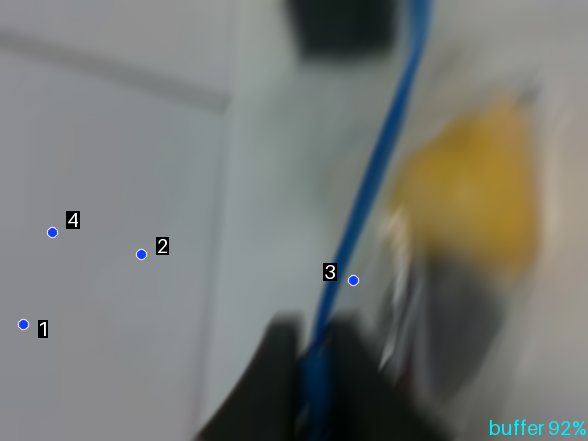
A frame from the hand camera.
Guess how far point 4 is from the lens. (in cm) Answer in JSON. {"value_cm": 42.2}
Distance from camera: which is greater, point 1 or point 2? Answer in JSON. {"value": "point 2"}
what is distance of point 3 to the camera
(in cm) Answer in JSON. {"value_cm": 34.2}
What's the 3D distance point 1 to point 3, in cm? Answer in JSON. {"value_cm": 23.5}
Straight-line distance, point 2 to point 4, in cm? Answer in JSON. {"value_cm": 6.9}
